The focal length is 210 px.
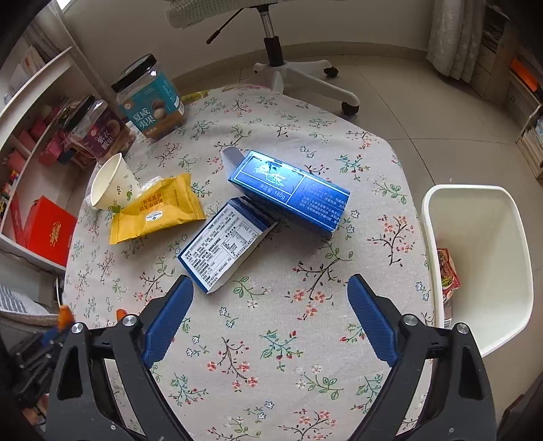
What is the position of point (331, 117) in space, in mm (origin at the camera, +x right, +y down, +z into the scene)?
(107, -187, 331)

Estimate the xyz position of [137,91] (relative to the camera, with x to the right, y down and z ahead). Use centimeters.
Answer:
(-22.0, -21.3, 24.0)

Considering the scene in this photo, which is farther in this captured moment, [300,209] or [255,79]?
[255,79]

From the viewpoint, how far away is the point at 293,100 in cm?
35.0

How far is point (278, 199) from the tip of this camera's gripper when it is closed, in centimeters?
7.0

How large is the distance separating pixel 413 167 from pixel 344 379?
591 mm

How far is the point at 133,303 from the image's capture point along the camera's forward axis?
8.60 inches

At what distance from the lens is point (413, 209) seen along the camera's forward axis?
19.8cm

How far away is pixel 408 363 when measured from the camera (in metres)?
0.046

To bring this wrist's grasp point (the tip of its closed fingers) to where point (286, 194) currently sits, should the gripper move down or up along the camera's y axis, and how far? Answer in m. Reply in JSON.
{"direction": "up", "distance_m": 0.060}

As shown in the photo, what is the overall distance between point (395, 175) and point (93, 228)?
504 millimetres

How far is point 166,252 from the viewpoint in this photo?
24.0 centimetres

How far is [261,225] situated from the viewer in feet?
0.674

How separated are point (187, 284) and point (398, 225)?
20.3 cm

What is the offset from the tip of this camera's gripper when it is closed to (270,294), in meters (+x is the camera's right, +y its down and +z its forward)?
(-0.002, 0.034, 0.066)

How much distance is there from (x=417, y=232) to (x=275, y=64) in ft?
2.228

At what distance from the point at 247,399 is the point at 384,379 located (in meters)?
0.134

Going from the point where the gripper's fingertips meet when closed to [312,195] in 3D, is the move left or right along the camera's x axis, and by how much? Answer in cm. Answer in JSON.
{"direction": "right", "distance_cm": 3.2}

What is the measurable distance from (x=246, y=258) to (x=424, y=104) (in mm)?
951

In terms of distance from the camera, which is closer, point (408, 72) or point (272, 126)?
point (272, 126)

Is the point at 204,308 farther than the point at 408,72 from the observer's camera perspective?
No

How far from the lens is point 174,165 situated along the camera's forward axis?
29.6 centimetres

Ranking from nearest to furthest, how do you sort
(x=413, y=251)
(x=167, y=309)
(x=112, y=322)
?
(x=167, y=309)
(x=413, y=251)
(x=112, y=322)

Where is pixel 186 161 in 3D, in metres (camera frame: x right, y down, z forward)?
(-0.130, -0.092, 0.293)

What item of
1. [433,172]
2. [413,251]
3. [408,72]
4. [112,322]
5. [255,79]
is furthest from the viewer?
[408,72]

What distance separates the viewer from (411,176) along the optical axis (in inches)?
19.43

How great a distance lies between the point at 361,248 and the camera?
0.636 ft
